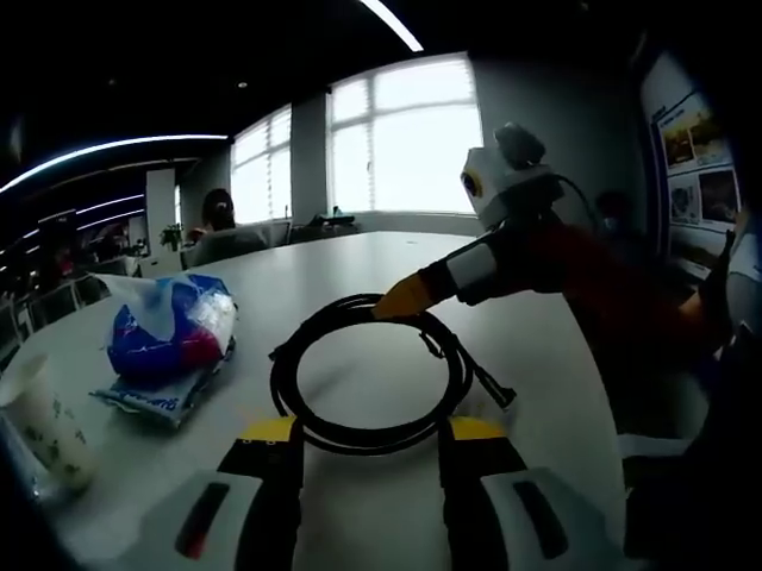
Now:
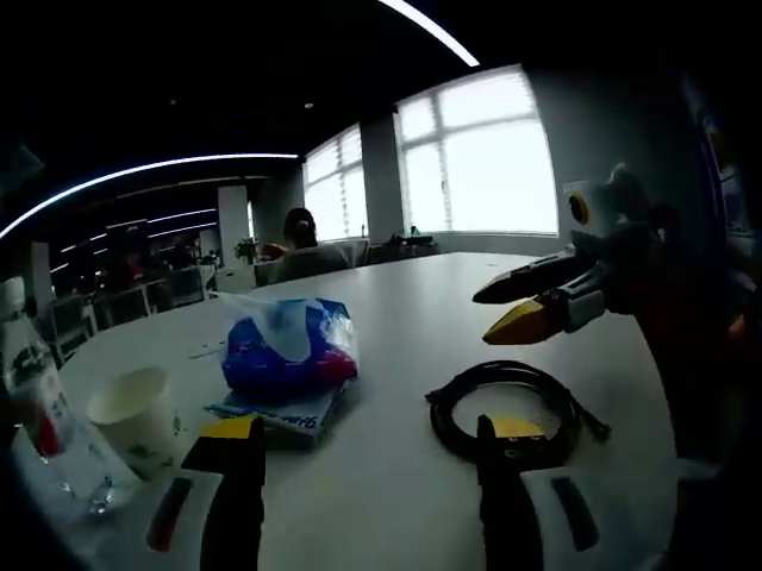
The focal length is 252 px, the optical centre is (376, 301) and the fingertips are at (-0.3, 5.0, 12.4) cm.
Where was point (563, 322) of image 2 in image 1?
[449, 288]
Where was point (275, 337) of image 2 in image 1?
[149, 317]
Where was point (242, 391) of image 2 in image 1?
[126, 377]
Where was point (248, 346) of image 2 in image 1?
[130, 329]
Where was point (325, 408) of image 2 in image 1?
[188, 389]
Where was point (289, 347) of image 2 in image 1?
[160, 327]
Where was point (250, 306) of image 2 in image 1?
[126, 286]
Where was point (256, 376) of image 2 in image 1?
[135, 360]
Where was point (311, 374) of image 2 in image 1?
[179, 354]
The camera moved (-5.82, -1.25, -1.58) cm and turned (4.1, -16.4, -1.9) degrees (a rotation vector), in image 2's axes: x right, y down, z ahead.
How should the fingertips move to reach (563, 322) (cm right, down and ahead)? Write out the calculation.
Same point in image 1: (449, 288)
Lens distortion: too large to triangulate
Depth by eye: about 14.7 cm
Right of the camera: about 13.7 cm
Down from the camera: about 1.5 cm
From the fingertips = (right, down, depth) - fingertips = (13.7, 1.5, 14.7) - (-0.3, 5.0, 12.4) = (14.0, -3.5, 2.3) cm
Would closing now pinch that exact spot? no
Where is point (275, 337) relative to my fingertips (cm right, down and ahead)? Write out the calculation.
Same point in image 1: (149, 317)
Lens distortion: too large to triangulate
Depth by eye: about 21.9 cm
Right of the camera: about -9.4 cm
Down from the camera: about 3.3 cm
From the fingertips = (right, down, depth) - fingertips = (-9.4, 3.3, 21.9) - (-0.3, 5.0, 12.4) = (-9.1, -1.7, 9.5) cm
Would closing now pinch that exact spot? no
